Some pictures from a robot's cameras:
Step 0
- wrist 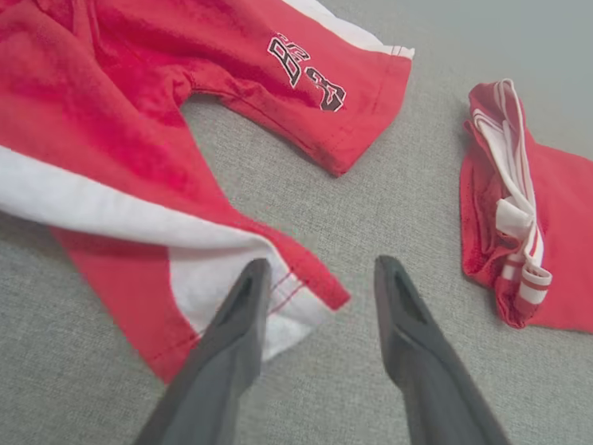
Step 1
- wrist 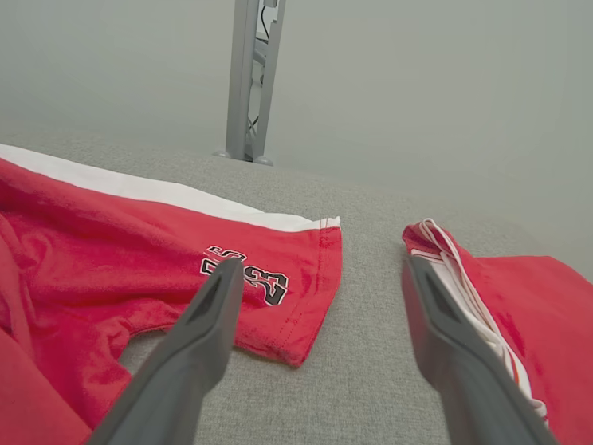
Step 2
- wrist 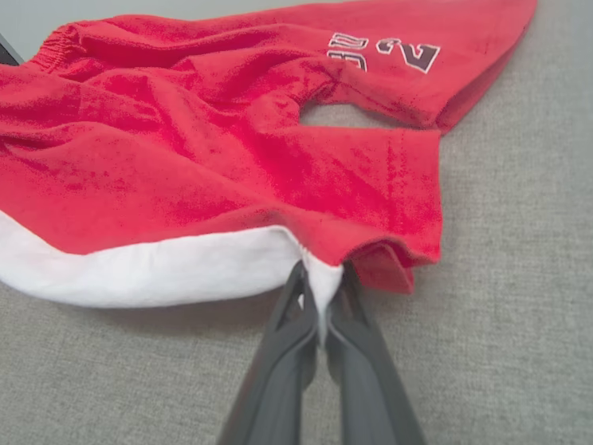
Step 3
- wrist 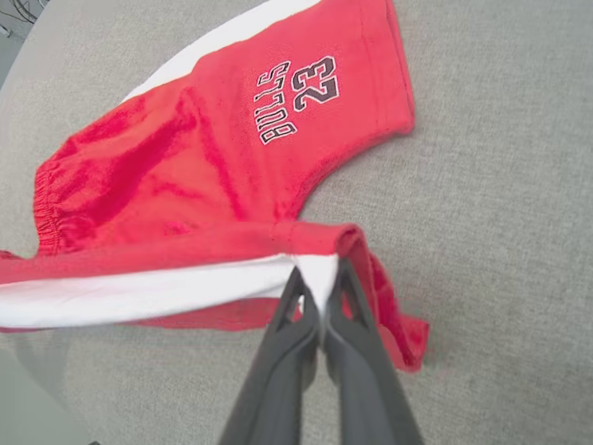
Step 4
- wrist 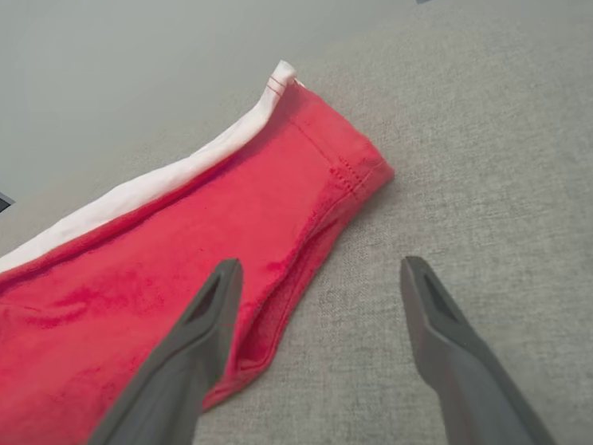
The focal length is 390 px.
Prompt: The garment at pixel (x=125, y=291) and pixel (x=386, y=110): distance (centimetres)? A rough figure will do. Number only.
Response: 16

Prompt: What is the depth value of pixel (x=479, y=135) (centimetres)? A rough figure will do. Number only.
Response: 16

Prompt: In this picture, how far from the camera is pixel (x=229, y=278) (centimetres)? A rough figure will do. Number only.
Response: 10

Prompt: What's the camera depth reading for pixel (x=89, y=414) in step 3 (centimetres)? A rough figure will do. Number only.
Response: 30

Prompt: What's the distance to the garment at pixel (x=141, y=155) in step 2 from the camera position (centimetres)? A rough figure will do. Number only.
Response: 17

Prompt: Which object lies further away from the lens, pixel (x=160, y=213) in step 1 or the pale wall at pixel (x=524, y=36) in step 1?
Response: pale wall at pixel (x=524, y=36) in step 1

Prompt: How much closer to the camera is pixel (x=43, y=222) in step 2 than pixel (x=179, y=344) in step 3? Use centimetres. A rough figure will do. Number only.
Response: 8

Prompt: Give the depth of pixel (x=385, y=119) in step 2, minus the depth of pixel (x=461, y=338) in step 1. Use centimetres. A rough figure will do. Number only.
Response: 12

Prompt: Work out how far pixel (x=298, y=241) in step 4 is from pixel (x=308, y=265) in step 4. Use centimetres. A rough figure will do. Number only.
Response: 1

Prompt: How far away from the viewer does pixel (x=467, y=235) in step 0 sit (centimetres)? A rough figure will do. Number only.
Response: 24

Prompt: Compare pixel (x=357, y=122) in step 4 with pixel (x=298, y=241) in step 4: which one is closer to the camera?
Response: pixel (x=298, y=241) in step 4

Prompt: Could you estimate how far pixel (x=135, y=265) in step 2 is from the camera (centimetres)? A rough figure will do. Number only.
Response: 15

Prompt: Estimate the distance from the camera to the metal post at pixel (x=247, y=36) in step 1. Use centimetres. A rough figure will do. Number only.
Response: 64

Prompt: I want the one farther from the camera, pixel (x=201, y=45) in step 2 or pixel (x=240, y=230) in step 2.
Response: pixel (x=201, y=45) in step 2

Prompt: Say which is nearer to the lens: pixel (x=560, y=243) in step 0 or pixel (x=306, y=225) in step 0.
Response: pixel (x=306, y=225) in step 0

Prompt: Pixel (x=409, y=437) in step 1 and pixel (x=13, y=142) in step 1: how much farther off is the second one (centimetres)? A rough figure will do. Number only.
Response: 17

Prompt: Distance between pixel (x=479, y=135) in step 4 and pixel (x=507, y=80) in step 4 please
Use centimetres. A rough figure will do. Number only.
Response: 4

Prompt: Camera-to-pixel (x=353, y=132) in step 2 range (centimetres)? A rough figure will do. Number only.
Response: 15

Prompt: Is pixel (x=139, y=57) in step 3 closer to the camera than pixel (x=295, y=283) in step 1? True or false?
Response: false

